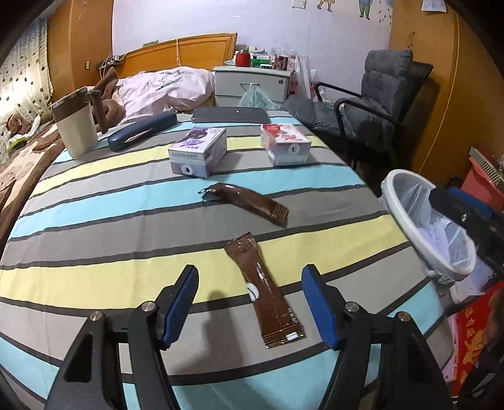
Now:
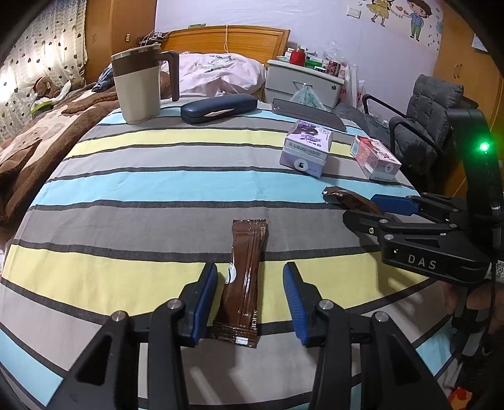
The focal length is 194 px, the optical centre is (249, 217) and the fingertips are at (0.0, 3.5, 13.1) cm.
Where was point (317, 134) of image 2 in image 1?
[205, 136]
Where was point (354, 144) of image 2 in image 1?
[261, 134]
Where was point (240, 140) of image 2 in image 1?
[148, 158]
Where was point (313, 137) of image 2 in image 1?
[196, 141]
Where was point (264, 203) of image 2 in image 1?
[144, 212]
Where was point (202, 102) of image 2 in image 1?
[125, 129]
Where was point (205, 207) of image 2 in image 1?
[104, 222]
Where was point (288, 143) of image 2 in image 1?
[171, 153]
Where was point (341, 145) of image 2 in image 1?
[246, 139]
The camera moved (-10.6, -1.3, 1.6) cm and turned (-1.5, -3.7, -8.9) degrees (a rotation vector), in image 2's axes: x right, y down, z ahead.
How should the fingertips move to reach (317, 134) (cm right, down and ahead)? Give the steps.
Same point in image 1: (205, 136)
Lens distortion: too large to triangulate
Estimated depth ≈ 21.0 cm
Right of the camera ≈ 8.3 cm
Down from the camera ≈ -10.1 cm
Offset = (right, down, depth) − fingertips = (8.3, -10.1, 21.0) − (0.0, 3.5, 13.1) = (8.3, -13.6, 7.9) cm
Is that point where the fingertips would close? no
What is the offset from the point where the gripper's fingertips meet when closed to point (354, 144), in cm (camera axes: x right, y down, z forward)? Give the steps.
Same point in image 1: (261, 134)
Lens distortion: too large to triangulate
Estimated depth ≈ 25.0 cm
Right of the camera ≈ 16.1 cm
Down from the camera ≈ -11.1 cm
Offset = (right, down, depth) − fingertips = (16.1, -11.1, 25.0) − (0.0, 3.5, 13.1) = (16.1, -14.6, 11.9) cm
Is that point where the fingertips would close? no
